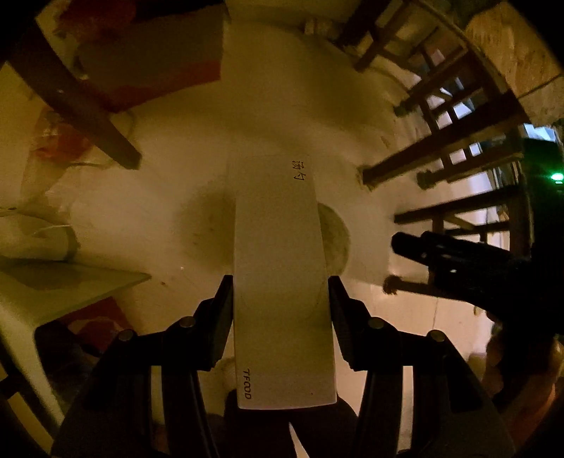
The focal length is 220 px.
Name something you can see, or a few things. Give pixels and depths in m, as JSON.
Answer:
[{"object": "long white paper sleeve", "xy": [280, 268], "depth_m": 0.111}, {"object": "white trash bin", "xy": [337, 240], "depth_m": 0.417}]

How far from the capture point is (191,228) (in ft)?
1.661

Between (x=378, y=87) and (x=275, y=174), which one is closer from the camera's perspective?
(x=275, y=174)

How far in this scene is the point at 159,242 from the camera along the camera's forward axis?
48.5 centimetres

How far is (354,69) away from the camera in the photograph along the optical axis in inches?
26.63

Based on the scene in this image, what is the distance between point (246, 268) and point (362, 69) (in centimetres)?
91.3

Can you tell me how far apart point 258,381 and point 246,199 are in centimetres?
10.0

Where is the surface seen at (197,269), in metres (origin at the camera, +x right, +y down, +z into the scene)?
(-0.210, 0.104, 0.499)

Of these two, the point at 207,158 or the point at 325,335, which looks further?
the point at 207,158

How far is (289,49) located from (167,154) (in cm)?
60.4

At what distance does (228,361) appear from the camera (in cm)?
46.3

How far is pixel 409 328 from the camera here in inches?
24.31

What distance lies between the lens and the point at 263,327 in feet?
0.314

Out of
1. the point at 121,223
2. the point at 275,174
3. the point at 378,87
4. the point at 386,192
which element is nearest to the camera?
the point at 275,174

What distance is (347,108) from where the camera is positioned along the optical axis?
63.8 cm

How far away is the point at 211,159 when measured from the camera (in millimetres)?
531

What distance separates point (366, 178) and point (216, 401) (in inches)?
32.07

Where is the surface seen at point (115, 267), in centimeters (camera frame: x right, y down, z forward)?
(-45.2, 11.0, 45.2)
